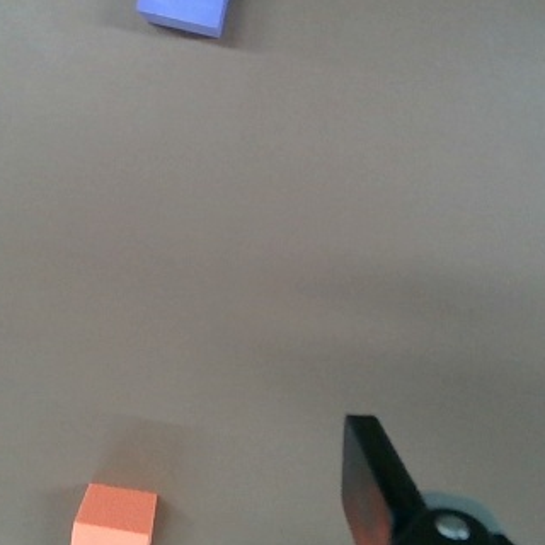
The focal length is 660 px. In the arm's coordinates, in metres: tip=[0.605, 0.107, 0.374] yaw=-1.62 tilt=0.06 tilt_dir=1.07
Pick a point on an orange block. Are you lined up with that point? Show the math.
Orange block: at (113, 535)
Spot straight below the gripper: (206, 218)
Offset right in the picture ≈ -0.073 m
Offset up in the picture ≈ -0.243 m
Picture right, in the arm's axes = (cos(yaw), sin(yaw)) = (cos(-1.62), sin(-1.62)) = (-0.049, -0.999)
Picture up, in the arm's axes = (-sin(yaw), cos(yaw)) = (0.999, -0.049)
Move = offset right · picture right + offset up · picture up = -0.073 · (-0.049, -0.999) + (-0.243) · (0.999, -0.049) = (-0.239, 0.085) m
Goal = tip + move = (0.605, 0.107) + (-0.239, 0.085) = (0.366, 0.192) m
Distance to move = √((-0.239)² + 0.085²) = 0.254 m
Lined up (within 0.02 m)? 0.254 ≥ 0.02, so no
